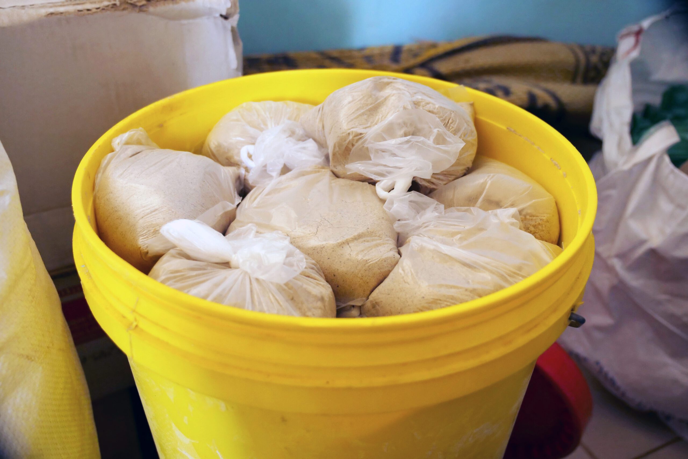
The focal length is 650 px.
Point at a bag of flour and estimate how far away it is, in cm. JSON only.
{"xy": [453, 256], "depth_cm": 42.8}
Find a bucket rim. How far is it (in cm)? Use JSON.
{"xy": [332, 320], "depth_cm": 34.5}
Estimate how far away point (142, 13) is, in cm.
57.9
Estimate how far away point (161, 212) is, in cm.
46.6
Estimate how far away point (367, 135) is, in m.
0.503
